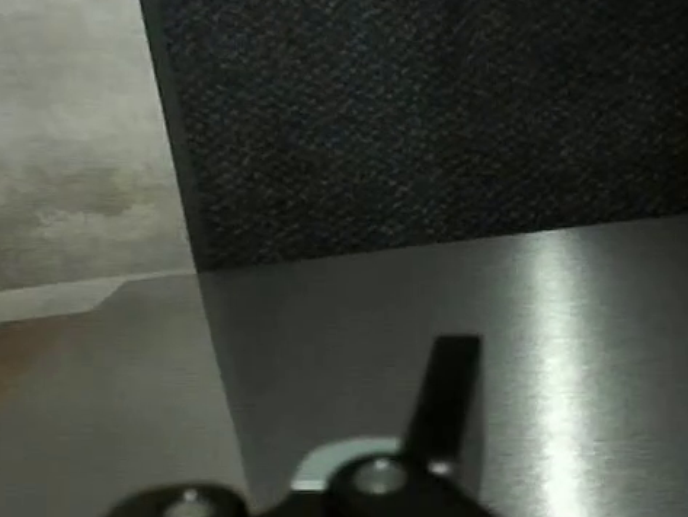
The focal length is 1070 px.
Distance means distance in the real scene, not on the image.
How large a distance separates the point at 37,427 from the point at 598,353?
0.36m

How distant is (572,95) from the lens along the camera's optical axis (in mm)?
1075

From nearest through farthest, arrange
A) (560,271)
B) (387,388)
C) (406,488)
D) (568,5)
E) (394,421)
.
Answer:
(406,488) < (394,421) < (387,388) < (560,271) < (568,5)

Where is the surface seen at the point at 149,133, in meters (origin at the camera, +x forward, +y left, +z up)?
(1.172, 0.195, 0.130)

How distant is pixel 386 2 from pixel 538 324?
449 millimetres

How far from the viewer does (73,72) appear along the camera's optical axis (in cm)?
116.1

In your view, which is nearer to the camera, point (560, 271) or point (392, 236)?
point (560, 271)

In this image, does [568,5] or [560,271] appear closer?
[560,271]

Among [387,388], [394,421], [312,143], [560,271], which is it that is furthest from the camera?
[312,143]

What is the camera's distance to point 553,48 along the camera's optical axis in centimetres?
106.6

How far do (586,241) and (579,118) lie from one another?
0.15 m

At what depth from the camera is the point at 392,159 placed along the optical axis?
3.717 ft

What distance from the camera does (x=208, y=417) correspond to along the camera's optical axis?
701 millimetres

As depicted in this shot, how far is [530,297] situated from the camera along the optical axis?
0.84 m

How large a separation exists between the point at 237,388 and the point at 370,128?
0.45m

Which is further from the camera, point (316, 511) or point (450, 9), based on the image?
point (450, 9)

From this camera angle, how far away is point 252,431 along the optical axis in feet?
2.18

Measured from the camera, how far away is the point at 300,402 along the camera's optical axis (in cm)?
69.4

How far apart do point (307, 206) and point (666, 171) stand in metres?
0.38

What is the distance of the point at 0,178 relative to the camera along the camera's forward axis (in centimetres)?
120.0

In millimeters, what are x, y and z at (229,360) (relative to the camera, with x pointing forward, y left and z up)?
(812, 80, -75)

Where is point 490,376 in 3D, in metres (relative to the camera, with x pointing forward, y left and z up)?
(0.680, -0.094, -0.076)

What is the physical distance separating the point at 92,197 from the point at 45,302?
128mm
